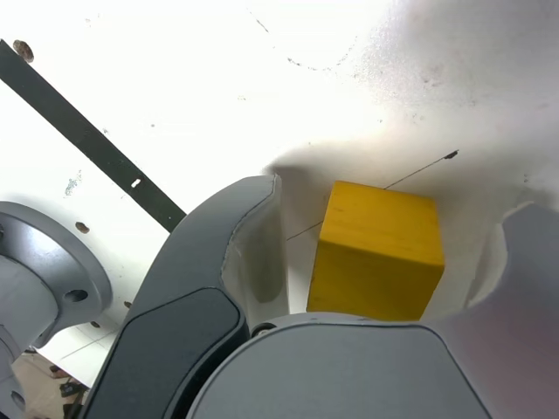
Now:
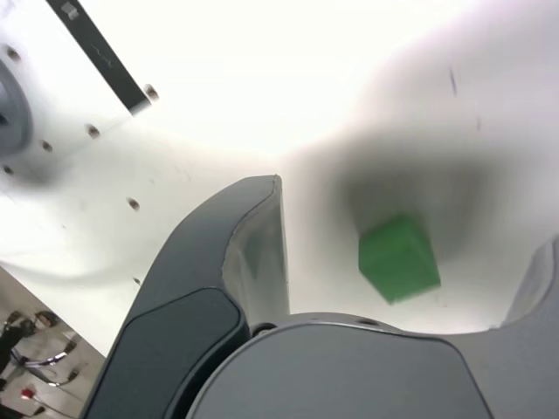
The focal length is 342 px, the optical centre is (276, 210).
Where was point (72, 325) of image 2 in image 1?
out of view
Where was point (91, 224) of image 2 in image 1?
hidden
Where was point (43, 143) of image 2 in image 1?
[125, 302]
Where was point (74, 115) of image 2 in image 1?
hidden
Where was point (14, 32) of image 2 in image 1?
[81, 208]
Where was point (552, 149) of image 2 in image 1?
out of view
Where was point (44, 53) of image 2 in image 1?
[113, 224]
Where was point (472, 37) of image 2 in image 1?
out of view
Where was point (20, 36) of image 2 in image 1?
[87, 210]
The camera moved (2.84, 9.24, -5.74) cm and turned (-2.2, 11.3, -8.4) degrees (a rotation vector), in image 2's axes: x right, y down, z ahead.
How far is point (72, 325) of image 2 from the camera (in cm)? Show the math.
In image 1: out of view, so can't triangulate
Depth by eye ~ 43.1 cm
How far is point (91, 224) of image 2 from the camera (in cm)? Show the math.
In image 1: hidden, so can't triangulate
Depth by eye ~ 32.0 cm
